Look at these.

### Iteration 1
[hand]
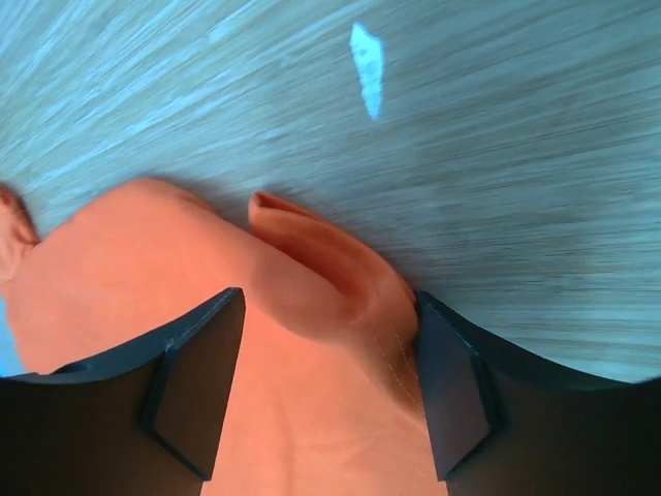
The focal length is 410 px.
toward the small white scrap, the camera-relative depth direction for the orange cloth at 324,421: closer
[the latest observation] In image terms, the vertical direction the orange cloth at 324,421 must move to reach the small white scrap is up.

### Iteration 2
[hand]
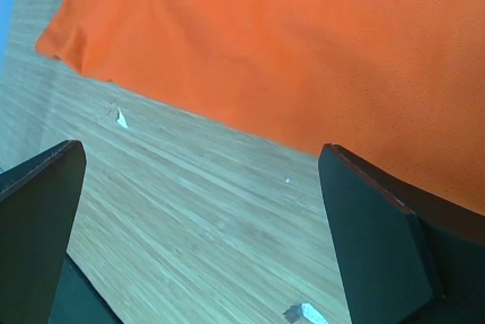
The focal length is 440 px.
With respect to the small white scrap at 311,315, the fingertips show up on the left side of the frame.
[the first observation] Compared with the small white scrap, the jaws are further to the left in the image.
